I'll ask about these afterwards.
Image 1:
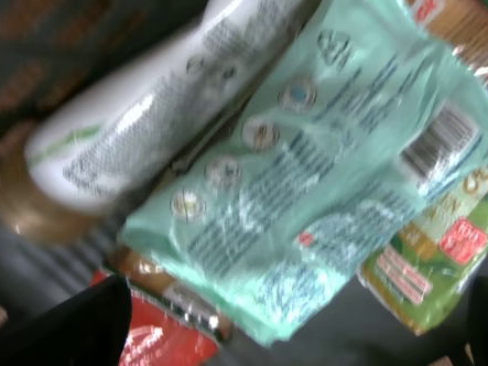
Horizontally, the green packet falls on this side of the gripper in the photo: right
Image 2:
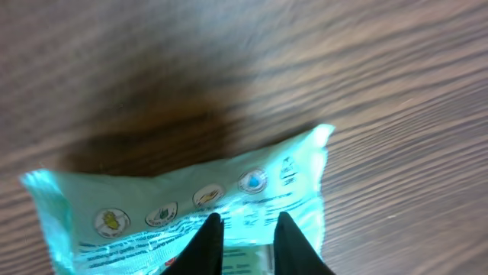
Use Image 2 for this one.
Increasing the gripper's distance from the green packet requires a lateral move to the right.
